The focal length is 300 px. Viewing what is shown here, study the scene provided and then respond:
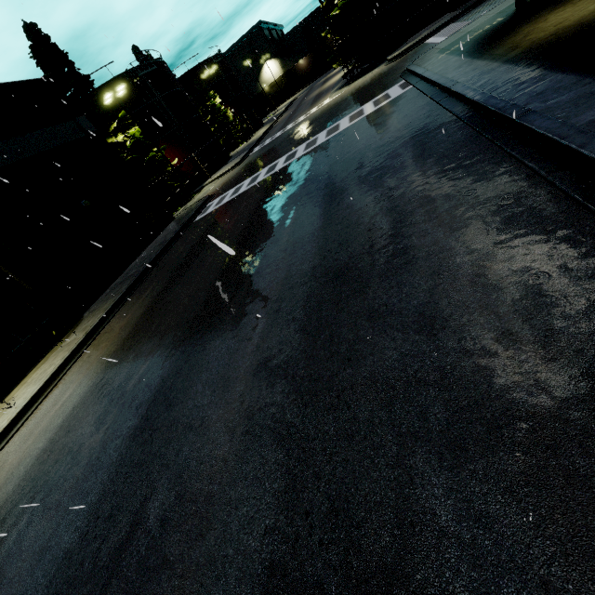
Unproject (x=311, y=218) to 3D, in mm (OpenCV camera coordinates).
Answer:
(425, -2342, 8766)

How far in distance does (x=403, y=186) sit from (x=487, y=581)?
687cm

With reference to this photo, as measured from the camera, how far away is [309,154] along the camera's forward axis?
15.3 metres

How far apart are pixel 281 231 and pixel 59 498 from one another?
26.1 feet

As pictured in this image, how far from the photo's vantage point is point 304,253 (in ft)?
24.1

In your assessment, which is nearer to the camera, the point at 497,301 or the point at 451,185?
the point at 497,301

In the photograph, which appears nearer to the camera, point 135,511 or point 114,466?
point 135,511

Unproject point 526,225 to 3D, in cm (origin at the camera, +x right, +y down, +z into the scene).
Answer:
(320, -101, 416)

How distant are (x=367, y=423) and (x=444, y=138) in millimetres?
7714

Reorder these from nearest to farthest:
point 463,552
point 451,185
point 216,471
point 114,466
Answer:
point 463,552 < point 216,471 < point 114,466 < point 451,185

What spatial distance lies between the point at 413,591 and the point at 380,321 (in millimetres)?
2843

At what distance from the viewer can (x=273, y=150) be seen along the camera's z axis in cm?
2381

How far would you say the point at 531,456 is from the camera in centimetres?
240

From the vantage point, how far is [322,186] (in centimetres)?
1039

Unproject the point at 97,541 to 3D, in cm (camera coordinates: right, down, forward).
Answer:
(-287, 350, 426)

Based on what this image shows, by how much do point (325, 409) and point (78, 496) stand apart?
194 inches

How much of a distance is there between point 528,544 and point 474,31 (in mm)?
19478

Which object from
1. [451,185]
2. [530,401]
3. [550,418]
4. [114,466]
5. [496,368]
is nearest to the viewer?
[550,418]

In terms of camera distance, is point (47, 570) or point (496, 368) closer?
point (496, 368)

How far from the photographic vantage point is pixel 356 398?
3654 millimetres

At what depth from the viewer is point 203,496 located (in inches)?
151

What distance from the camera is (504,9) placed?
1364 centimetres

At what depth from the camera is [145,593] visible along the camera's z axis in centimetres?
333
